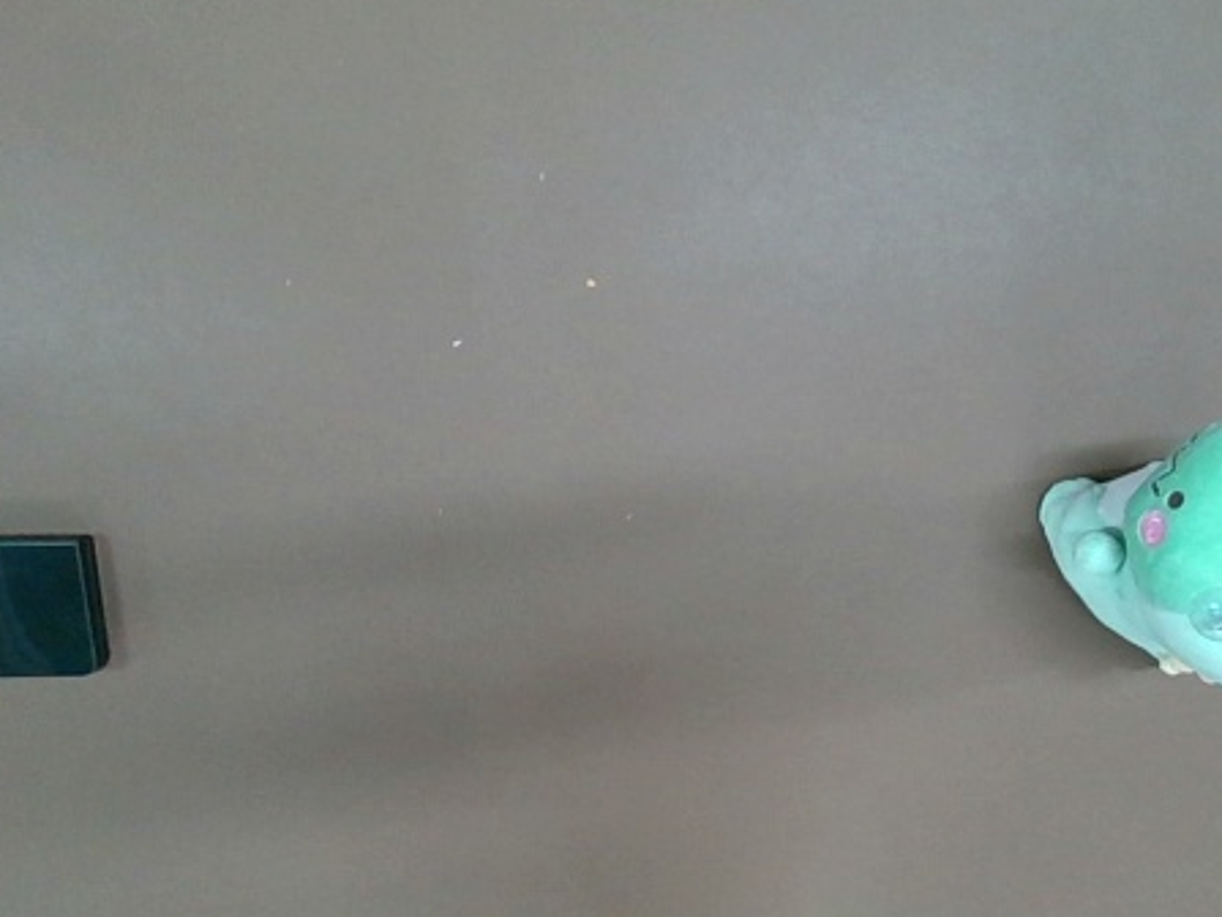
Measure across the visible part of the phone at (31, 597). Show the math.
Physical size ≈ 8.4 cm
Endpoints: (31, 536), (31, 675)
Size in the image = 675 − 536 = 139 px
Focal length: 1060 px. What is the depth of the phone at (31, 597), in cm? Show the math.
Distance = focal length × physical size / size in the image = 1060 × 8.4 / 139 = 64.1 cm
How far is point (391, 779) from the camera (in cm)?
65.8
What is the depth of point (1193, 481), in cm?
47.0
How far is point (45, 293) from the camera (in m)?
0.588
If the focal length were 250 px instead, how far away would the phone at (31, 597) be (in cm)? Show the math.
Distance = focal length × physical size / size in the image = 250 × 8.4 / 139 = 15.1 cm
